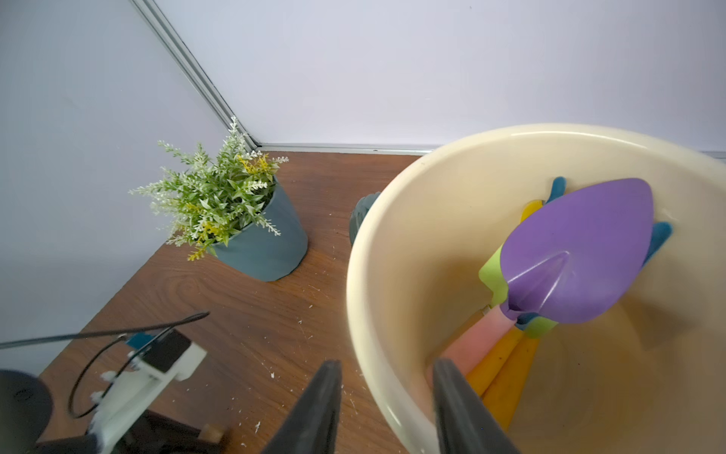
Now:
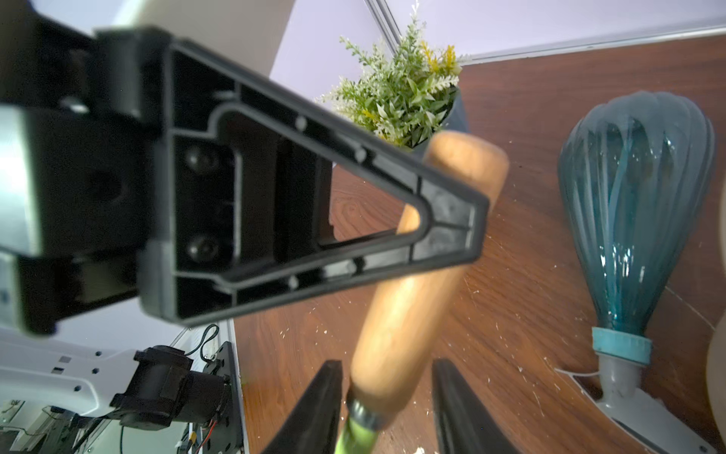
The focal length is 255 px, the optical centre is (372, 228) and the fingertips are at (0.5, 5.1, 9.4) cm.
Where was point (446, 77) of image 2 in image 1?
[259, 181]
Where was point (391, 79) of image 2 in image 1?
[215, 176]
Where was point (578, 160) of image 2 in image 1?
[353, 230]
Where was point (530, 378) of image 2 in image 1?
[348, 390]
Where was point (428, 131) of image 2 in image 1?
[251, 217]
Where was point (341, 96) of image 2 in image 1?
[162, 189]
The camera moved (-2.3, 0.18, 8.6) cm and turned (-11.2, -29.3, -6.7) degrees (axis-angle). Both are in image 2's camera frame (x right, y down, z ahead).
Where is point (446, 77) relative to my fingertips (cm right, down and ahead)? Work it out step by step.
Match in image 1: (259, 181)
Lens distortion: small, but non-square pixels can throw off triangulation
Depth by eye ≈ 25.2 cm
Right of the camera ≈ 7.3 cm
Down from the camera ≈ -13.9 cm
Offset = (right, down, depth) − fingertips = (7.3, -13.9, 25.2) − (0.5, 5.1, 9.4) = (6.8, -19.0, 15.8) cm
Between the fingers? no
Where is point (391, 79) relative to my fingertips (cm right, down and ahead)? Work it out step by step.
Match in image 1: (215, 176)
Lens distortion: small, but non-square pixels can throw off triangulation
Depth by eye ≈ 24.8 cm
Right of the camera ≈ 1.9 cm
Down from the camera ≈ -13.5 cm
Offset = (right, down, depth) − fingertips = (1.9, -13.5, 24.8) − (0.5, 5.1, 9.4) = (1.4, -18.6, 15.4) cm
Between the fingers? no
